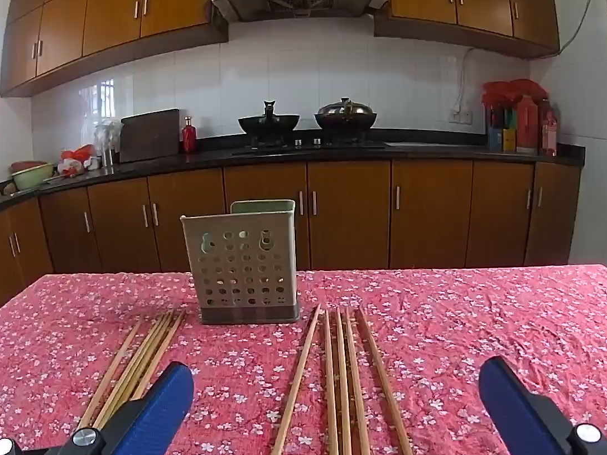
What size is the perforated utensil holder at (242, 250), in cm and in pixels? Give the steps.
True size ~ 15.5 cm
Opposite edges: (237, 201), (243, 322)
Apparent size = sqrt((243 - 237)**2 + (322 - 201)**2) = 121 px
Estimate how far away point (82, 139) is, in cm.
177.9
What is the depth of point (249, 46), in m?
1.721
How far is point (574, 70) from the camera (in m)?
1.437
